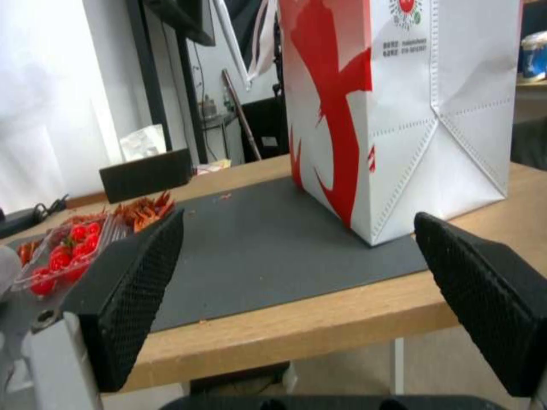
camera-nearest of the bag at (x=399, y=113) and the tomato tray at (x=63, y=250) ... The bag.
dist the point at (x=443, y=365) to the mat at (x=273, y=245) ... 43.6 inches.
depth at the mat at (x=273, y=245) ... 14.1 inches.
